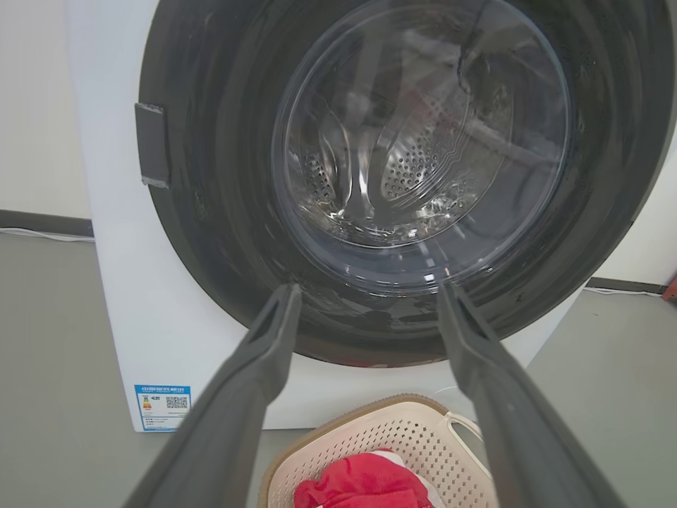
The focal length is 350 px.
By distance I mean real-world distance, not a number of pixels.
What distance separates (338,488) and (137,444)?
319mm

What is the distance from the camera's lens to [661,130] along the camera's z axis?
1.027 feet

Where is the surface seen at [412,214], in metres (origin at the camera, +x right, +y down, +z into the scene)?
(0.089, -0.048, 0.415)

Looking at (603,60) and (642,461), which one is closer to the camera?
(603,60)

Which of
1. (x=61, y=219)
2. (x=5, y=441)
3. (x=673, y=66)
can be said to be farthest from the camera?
(x=61, y=219)

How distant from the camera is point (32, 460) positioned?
1.622ft

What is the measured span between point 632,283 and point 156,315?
1.782 meters

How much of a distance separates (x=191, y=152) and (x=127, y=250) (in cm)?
14.6

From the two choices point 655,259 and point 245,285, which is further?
point 655,259

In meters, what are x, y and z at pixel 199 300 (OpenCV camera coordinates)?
(-0.159, 0.053, 0.413)

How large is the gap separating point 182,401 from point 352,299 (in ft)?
0.959

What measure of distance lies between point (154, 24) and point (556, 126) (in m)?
0.370

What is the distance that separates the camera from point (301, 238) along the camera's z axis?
388mm

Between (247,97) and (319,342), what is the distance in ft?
0.897

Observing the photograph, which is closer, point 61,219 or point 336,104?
point 336,104

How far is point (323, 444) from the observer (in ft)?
1.604

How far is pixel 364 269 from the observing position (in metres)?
0.419

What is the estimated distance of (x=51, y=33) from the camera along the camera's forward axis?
33.64 inches

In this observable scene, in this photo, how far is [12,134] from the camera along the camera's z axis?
97.6 centimetres

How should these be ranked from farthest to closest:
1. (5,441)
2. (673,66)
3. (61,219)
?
(61,219), (5,441), (673,66)

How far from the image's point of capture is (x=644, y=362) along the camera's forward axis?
0.982 metres

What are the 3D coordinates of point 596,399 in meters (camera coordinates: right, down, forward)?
(0.659, 0.374, 0.804)

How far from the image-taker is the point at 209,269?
1.189ft
